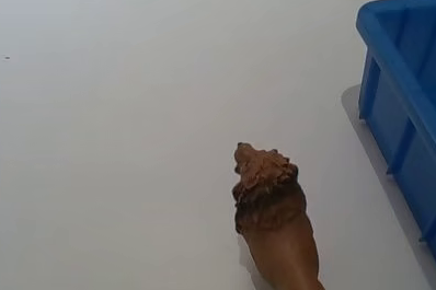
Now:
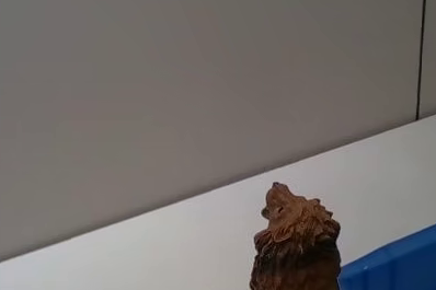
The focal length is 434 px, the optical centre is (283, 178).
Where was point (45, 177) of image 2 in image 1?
out of view
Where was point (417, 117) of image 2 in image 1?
out of view
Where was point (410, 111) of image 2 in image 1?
out of view
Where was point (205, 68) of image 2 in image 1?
out of view
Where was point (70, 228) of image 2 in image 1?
out of view
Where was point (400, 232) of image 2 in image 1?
out of view
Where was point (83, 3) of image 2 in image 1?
out of view
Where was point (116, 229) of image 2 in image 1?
out of view
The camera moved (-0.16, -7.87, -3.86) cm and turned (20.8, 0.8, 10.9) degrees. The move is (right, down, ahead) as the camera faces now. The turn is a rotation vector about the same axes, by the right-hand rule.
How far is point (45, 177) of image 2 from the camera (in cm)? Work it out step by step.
Match in image 1: out of view, so can't triangulate
Estimated depth ≈ 43.9 cm
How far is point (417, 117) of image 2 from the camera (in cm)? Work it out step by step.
Match in image 1: out of view, so can't triangulate
Estimated depth ≈ 61.8 cm
